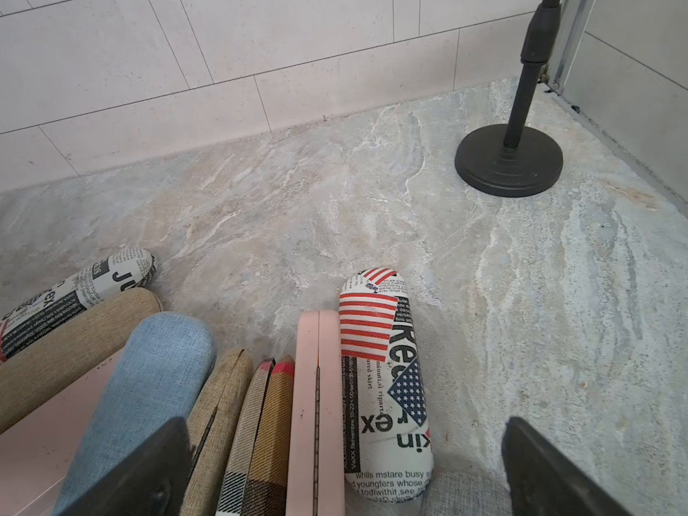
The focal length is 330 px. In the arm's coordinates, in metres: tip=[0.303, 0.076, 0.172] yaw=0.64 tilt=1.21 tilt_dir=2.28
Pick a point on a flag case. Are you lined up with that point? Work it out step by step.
Flag case: at (374, 364)
Spot straight below the gripper: (382, 500)
Gap right in the picture ≈ 0.000 m
Gap up in the picture ≈ 0.074 m
Picture right, in the arm's axes = (cos(yaw), sin(yaw)) = (cos(0.64), sin(0.64)) = (0.802, 0.597)
Picture up, in the arm's axes = (-sin(yaw), cos(yaw)) = (-0.597, 0.802)
Move = gap right × picture right + gap up × picture up = 0.000 × (0.802, 0.597) + 0.074 × (-0.597, 0.802) = (-0.044, 0.059) m
Target = tip + move = (0.303, 0.076) + (-0.044, 0.059) = (0.259, 0.135) m
Length of the move = √((-0.044)² + 0.059²) = 0.074 m
Lined up (within 0.02 m)? 0.074 ≥ 0.02, so no
